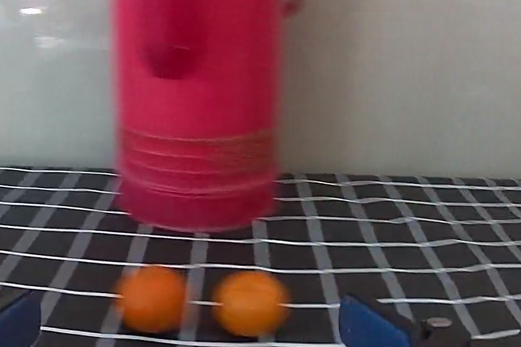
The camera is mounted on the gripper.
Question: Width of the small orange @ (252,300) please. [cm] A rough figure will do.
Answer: Roughly 4 cm.

